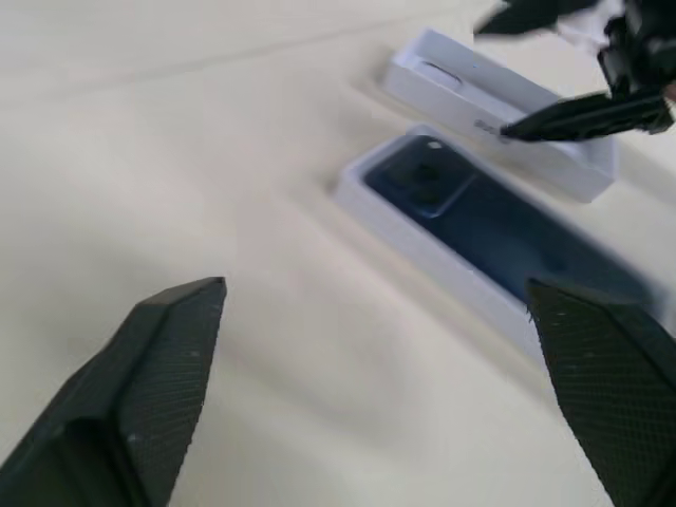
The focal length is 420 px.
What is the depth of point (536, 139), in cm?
26.2
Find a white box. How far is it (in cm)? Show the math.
Position in the image: (475, 110)
Opposite edges: (398, 53), (616, 175)
Size in pixels = √((616 - 398)² + (175 - 53)²) = 250 px
Real size ≈ 17.4 cm
Distance = focal length × real size / size in pixels = 420 × 17.4 / 250 = 29.2 cm
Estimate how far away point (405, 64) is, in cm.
31.1
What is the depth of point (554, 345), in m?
0.09
